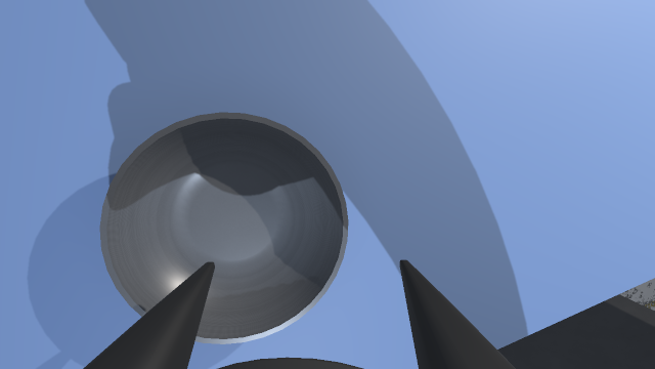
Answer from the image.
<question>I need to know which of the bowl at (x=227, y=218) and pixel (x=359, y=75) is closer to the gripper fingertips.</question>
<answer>the bowl at (x=227, y=218)</answer>
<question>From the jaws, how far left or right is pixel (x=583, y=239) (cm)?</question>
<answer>21.0 centimetres to the right</answer>
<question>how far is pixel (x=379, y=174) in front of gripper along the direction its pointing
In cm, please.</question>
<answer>about 8.3 centimetres</answer>
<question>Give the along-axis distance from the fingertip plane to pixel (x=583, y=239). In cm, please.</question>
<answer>about 9.6 centimetres</answer>
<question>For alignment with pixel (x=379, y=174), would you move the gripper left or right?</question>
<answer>right</answer>
